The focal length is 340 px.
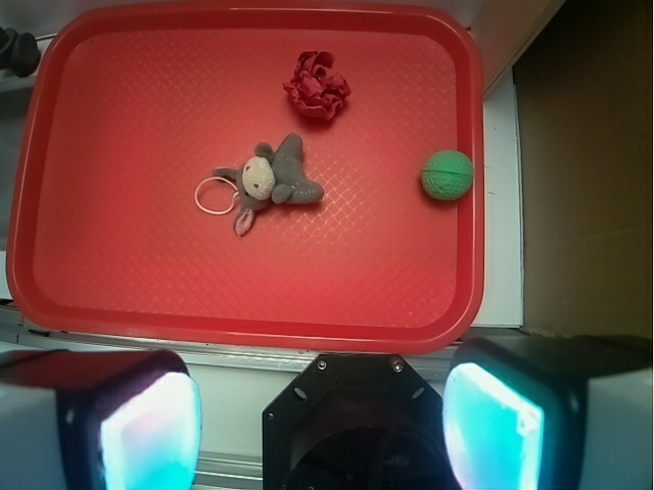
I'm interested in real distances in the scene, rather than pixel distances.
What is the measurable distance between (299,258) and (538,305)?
0.196 meters

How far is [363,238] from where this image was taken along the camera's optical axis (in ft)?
0.936

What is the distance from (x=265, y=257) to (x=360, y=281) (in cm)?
8.2

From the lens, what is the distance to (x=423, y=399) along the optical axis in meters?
0.255

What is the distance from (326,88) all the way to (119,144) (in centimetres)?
19.4

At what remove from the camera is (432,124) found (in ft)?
0.966

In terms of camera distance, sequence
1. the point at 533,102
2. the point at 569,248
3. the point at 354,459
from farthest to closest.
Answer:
the point at 533,102, the point at 569,248, the point at 354,459

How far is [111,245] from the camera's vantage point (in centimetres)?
29.2

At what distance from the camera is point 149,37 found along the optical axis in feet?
1.017

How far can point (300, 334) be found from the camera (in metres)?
0.268

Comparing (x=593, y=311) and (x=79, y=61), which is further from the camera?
(x=79, y=61)

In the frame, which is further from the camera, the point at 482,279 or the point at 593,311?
the point at 482,279

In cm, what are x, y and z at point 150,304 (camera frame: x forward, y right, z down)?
(28.5, -13.7, 4.7)

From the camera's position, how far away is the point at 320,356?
0.267 m

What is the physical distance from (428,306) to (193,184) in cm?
22.7

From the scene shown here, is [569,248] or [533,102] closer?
[569,248]

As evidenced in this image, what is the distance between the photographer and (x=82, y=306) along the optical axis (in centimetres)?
28.7

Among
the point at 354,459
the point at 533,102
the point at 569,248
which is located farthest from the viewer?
the point at 533,102

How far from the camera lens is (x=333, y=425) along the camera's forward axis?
0.679ft

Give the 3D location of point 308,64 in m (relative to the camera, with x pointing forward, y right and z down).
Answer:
(0.272, -0.002, -0.152)

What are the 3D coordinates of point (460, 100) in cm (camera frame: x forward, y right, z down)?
(29.3, 13.4, -13.4)

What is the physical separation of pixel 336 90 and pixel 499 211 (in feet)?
0.578

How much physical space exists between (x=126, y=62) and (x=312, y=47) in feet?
0.587
